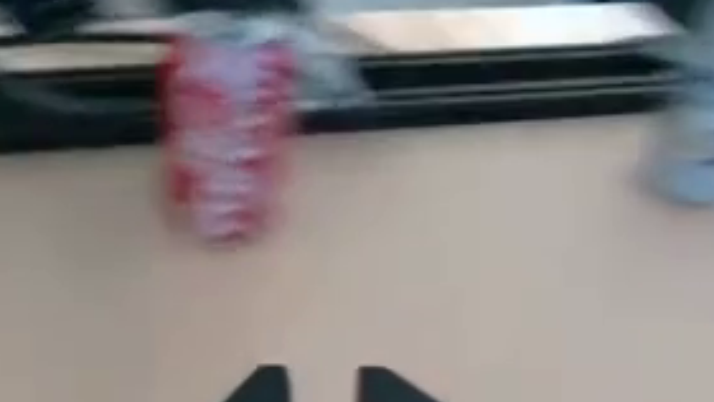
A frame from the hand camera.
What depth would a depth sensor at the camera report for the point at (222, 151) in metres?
Approximately 0.419 m.

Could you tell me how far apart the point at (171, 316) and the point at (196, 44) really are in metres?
Straight line: 0.137 m.

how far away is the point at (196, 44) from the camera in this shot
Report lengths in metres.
0.389 m from the camera.

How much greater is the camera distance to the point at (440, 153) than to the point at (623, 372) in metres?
Roughly 0.141 m farther from the camera.

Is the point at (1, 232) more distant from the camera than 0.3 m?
Yes

